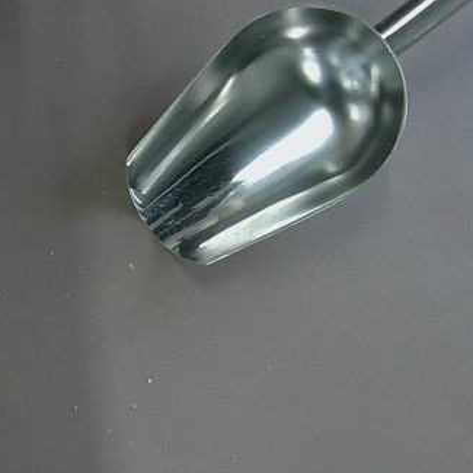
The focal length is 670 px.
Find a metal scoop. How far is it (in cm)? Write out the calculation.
Pixel: (291, 118)
Edge pixels: (291, 9), (402, 120)
Apparent size = √((402 - 291)² + (120 - 9)²) = 157 px
Physical size ≈ 7.6 cm
Depth = focal length × physical size / apparent size = 670 × 7.6 / 157 = 32.4 cm
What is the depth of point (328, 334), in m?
0.36
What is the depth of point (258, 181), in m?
0.34
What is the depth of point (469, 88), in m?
0.36
